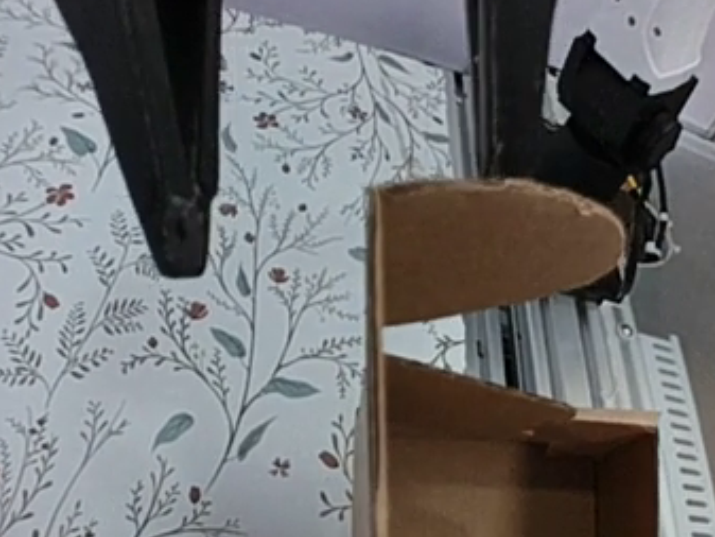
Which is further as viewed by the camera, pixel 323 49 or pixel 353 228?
pixel 323 49

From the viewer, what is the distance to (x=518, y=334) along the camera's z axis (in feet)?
1.468

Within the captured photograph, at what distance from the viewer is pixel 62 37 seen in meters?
0.510

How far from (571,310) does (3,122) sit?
40.2 centimetres

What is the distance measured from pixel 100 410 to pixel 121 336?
0.149ft

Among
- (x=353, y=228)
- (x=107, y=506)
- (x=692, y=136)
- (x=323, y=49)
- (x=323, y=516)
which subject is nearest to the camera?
(x=107, y=506)

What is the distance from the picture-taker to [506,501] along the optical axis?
25.3cm

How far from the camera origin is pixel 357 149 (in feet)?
1.706

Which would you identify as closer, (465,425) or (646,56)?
(465,425)

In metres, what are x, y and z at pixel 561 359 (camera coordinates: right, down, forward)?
(0.129, 0.057, 0.443)

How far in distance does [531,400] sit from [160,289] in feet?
0.768

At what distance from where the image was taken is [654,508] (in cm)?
23.2

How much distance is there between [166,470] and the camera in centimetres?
32.2

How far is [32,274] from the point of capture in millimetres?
368

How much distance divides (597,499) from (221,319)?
219 mm

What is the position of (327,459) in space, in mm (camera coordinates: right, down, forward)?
(-15, 95, 352)

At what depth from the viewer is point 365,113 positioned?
552 millimetres

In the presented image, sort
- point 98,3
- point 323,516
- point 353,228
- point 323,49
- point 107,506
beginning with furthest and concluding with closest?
point 323,49
point 353,228
point 323,516
point 107,506
point 98,3

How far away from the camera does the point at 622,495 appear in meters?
0.249

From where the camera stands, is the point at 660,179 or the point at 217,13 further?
the point at 660,179

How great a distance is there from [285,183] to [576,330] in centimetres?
21.5

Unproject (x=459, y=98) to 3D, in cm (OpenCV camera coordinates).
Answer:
(9.1, -15.4, 63.8)

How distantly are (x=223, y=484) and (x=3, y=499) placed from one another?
0.104 metres
